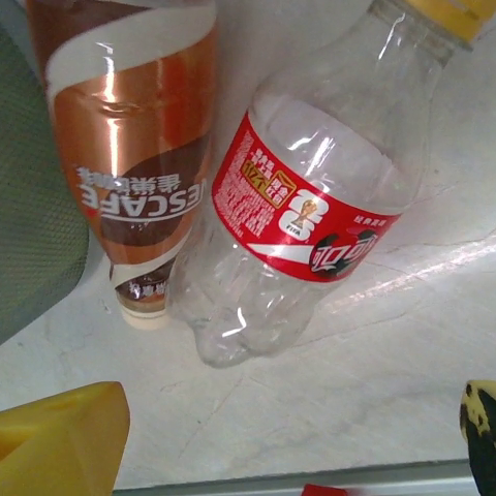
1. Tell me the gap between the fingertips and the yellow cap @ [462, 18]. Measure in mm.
approx. 99 millimeters
